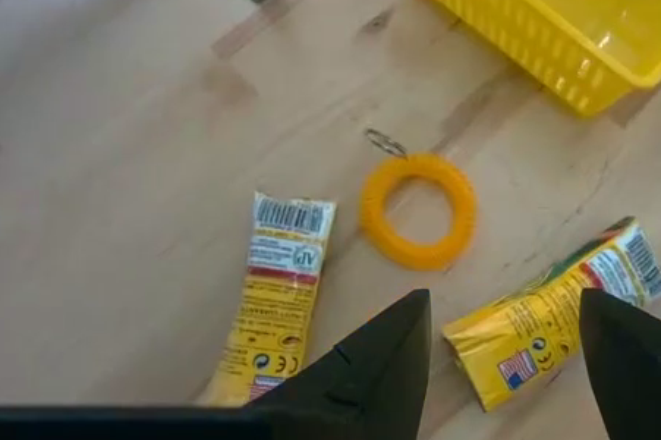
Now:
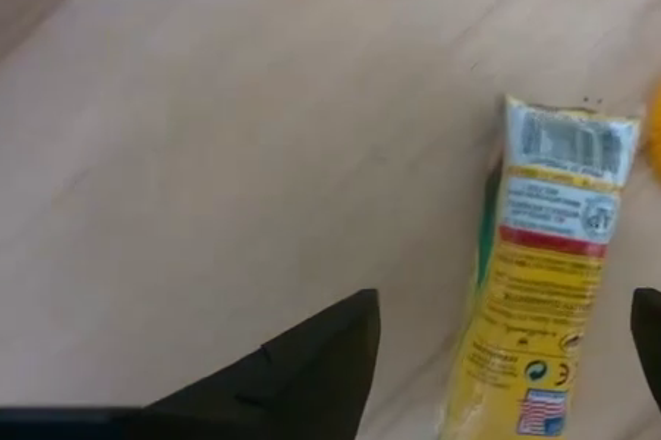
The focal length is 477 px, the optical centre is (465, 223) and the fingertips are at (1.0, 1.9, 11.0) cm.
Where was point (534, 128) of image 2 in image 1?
[266, 206]
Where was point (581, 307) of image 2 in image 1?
[293, 316]
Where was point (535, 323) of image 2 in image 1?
[261, 326]
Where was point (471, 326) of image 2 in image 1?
[227, 339]
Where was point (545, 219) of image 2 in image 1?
[268, 258]
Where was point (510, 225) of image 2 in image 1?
[248, 263]
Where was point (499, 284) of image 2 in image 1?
[239, 302]
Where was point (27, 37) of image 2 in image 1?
out of view
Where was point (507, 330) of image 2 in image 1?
[241, 331]
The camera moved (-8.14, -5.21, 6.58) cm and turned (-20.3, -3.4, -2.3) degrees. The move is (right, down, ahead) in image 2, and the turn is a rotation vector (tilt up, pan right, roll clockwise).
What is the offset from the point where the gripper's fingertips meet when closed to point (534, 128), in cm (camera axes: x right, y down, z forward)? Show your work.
Same point in image 1: (266, 206)
Lens distortion: small
Corrected for the turn = (266, 206) rotated by (20.3, 3.4, 2.3) degrees = (288, 21)
Disparity in x = 288 - 534 = -246 px
Pixels from centre = 288 - 465 = -177 px
Depth = (focal length * move right - pixels from centre * move ahead) / disparity = (477 * (-8.14) - (-177) * 6.58) / (-246) = (-3882.78 - (-1164.66)) / (-246) = -2718.12 / (-246) = 11.0 cm
Right of the camera = (x - centre x) * depth / focal length = (534 - 465) * 11.0 / 477 = 1.6 cm
Down from the camera = (y - centre y) * depth / focal length = (128 - 223) * 11.0 / 477 = -2.2 cm
Offset = (right, down, depth) - fingertips = (1.6, -2.2, 11.0) - (1.0, 1.9, 11.0) = (0.6, -4.1, 0.0) cm
Between the fingers? no
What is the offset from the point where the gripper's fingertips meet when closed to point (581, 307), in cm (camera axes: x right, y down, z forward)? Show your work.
Same point in image 1: (293, 316)
Lens distortion: small
Corrected for the turn = (293, 316) rotated by (20.3, 3.4, 2.3) degrees = (325, 139)
Disparity in x = 325 - 581 = -256 px
Pixels from centre = 325 - 465 = -140 px
Depth = (focal length * move right - pixels from centre * move ahead) / disparity = (477 * (-8.14) - (-140) * 6.58) / (-256) = (-3882.78 - (-921.2)) / (-256) = -2961.58 / (-256) = 11.6 cm
Right of the camera = (x - centre x) * depth / focal length = (581 - 465) * 11.6 / 477 = 2.8 cm
Down from the camera = (y - centre y) * depth / focal length = (307 - 223) * 11.6 / 477 = 2.0 cm
Offset = (right, down, depth) - fingertips = (2.8, 2.0, 11.6) - (1.0, 1.9, 11.0) = (1.8, 0.1, 0.6) cm
Between the fingers? maybe
